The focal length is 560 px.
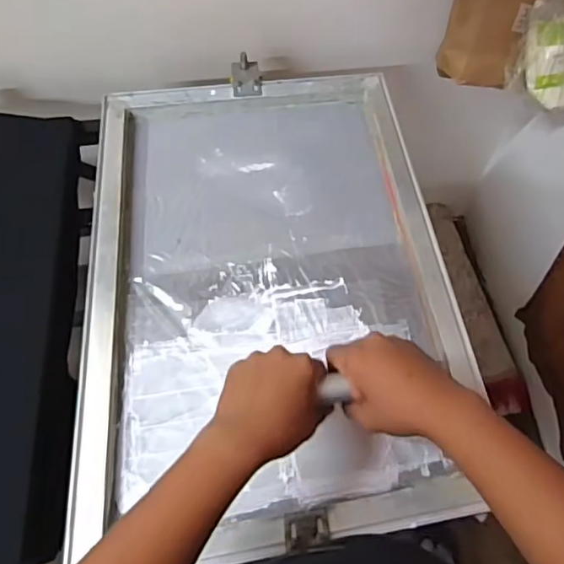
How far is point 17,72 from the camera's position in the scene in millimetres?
1084

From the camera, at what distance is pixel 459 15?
941 millimetres

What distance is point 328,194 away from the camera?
81.8cm

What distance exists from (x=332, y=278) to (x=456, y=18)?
1.889 feet

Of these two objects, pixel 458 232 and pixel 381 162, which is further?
pixel 458 232

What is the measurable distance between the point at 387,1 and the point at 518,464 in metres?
0.87

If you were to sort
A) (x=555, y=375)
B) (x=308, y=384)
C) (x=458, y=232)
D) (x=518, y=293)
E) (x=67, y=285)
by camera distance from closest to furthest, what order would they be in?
(x=308, y=384), (x=67, y=285), (x=555, y=375), (x=518, y=293), (x=458, y=232)

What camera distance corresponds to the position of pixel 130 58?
1.07 m

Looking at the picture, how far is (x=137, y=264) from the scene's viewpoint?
781mm

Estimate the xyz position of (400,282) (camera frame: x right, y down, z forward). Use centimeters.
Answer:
(16.2, -0.3, 75.9)

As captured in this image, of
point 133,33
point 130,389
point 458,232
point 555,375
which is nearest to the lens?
point 130,389

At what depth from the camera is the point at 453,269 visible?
1.60 meters

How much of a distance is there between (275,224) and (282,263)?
6.4cm

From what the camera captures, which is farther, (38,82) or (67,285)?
(38,82)

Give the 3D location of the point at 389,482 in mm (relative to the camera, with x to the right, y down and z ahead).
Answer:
(122, 214, 659)

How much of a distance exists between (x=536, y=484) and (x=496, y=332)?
1182 mm

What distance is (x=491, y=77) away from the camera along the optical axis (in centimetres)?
99.4

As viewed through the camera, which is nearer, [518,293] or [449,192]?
[518,293]

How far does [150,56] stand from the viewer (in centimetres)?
105.9

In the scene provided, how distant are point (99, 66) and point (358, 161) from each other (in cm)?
58.5

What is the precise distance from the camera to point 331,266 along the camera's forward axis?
77.3 centimetres

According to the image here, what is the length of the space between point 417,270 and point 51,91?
0.81 m

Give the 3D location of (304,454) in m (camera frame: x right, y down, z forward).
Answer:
(0.029, 0.187, 0.675)
